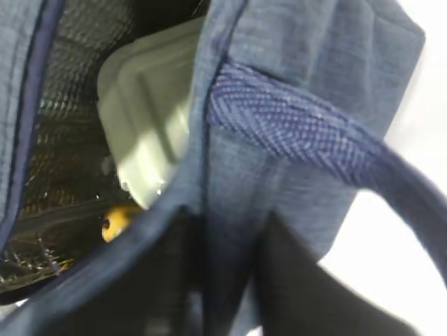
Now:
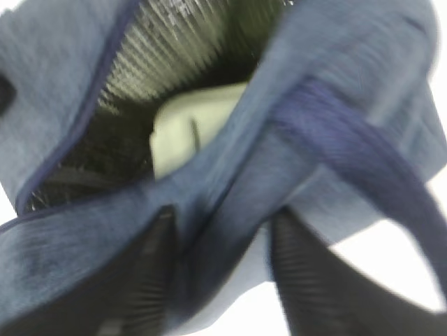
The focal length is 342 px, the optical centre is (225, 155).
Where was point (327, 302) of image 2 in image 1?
on the gripper
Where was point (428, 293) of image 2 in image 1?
out of view
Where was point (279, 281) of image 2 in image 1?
on the gripper
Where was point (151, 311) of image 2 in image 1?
on the gripper
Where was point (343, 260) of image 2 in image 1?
on the gripper
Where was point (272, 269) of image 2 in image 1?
on the gripper
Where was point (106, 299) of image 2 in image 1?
on the gripper
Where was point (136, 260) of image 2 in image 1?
on the gripper
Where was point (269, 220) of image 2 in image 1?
on the gripper
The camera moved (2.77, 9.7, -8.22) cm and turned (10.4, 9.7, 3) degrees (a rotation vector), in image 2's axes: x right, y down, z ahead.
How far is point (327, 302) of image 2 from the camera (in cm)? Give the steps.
Same point in image 1: it moves with the camera, so can't triangulate
Depth ≈ 6.7 cm
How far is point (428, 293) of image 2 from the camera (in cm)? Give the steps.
Same point in image 1: out of view, so can't triangulate
Depth ≈ 24.5 cm
